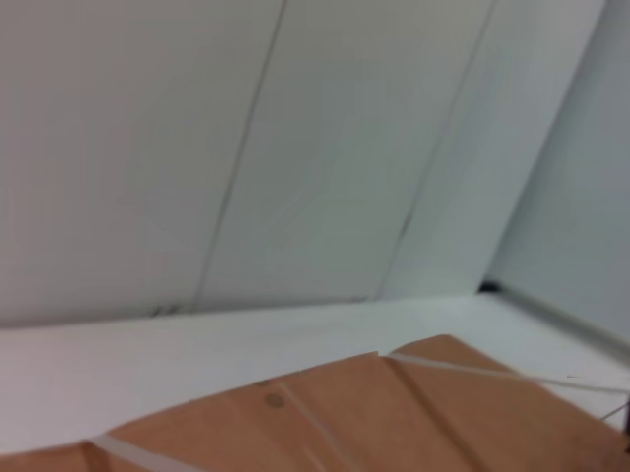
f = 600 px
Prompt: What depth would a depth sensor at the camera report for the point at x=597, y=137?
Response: 967 mm.

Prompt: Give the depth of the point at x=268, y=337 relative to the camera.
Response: 642 mm.

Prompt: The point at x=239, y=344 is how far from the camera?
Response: 610 mm.

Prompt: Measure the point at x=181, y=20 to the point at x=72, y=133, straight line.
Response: 132 mm.

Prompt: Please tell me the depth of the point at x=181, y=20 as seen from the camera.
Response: 510 mm.

